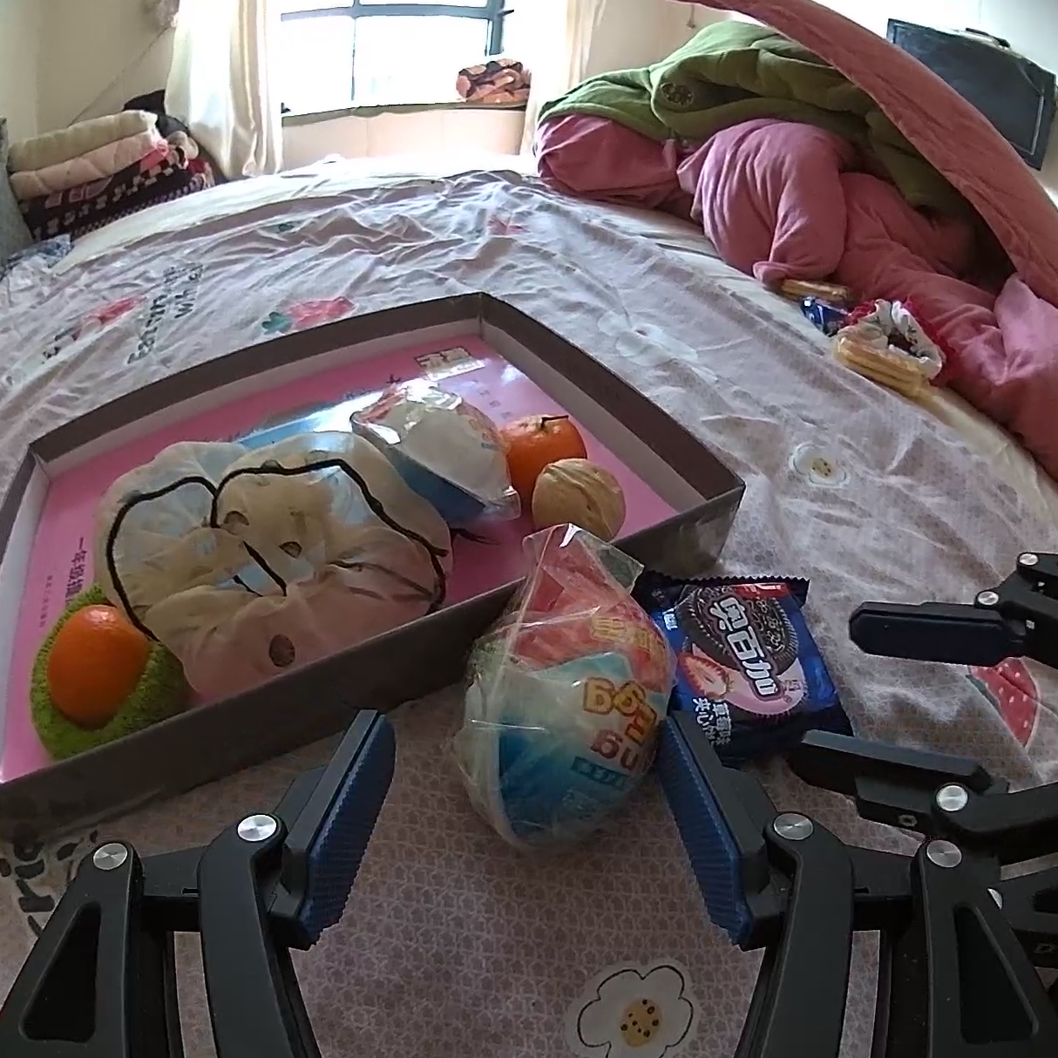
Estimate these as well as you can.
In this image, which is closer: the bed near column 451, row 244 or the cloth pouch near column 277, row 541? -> the cloth pouch
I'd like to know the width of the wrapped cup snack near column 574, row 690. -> around 4.5 cm
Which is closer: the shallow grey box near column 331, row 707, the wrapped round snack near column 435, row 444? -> the shallow grey box
